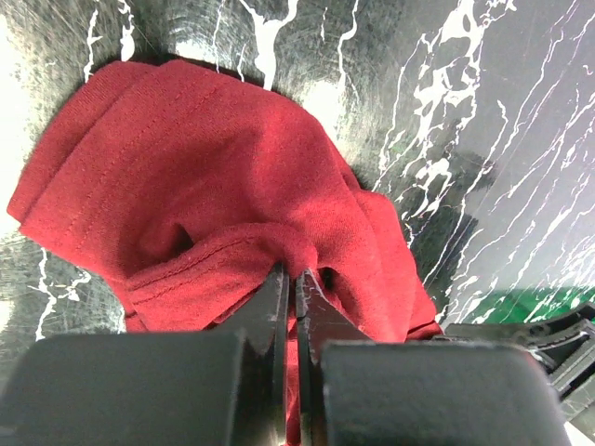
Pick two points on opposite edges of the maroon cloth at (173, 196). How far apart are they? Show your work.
True span ≈ 16.9 cm
Edges: (15, 190), (392, 205)
Span in the image = √((392 − 15)² + (205 − 190)²) = 377 px
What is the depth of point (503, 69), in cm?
20.2
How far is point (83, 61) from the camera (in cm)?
12.3
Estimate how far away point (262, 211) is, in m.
0.146
